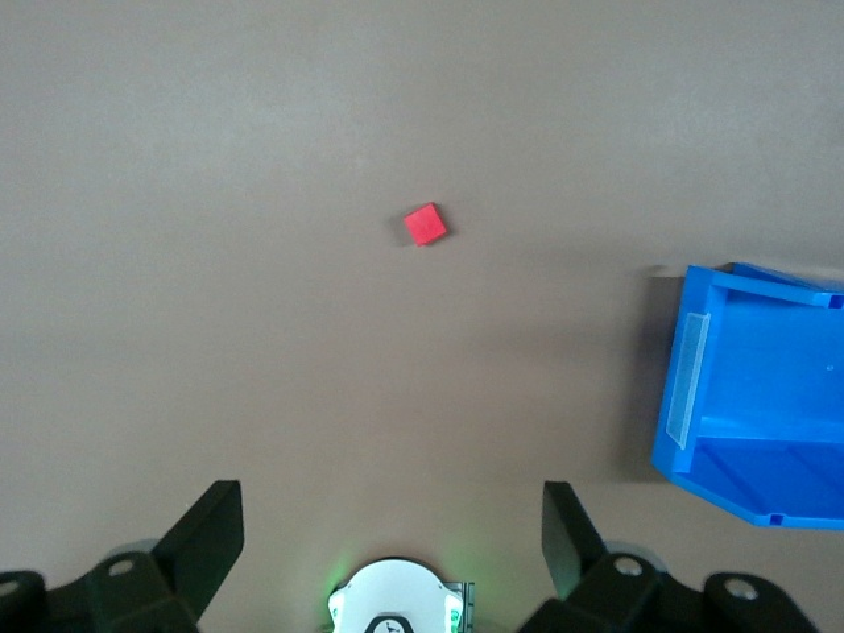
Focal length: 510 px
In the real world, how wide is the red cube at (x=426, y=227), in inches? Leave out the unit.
1.4
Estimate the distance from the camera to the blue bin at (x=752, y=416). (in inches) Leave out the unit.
24.5
